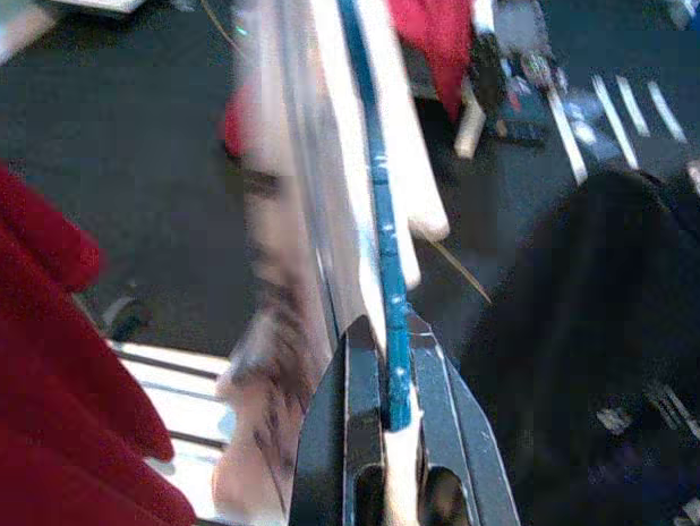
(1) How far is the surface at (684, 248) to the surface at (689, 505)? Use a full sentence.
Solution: The actual distance between the surface at (684, 248) and the surface at (689, 505) is close to 7.2 in.
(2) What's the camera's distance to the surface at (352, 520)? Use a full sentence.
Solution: The distance from the camera to the surface at (352, 520) is 2.7 in.
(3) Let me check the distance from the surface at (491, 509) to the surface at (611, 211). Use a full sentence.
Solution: The vector from the surface at (491, 509) to the surface at (611, 211) has a length of 10.4 in.
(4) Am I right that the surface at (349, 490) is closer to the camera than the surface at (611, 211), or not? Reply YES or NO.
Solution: YES.
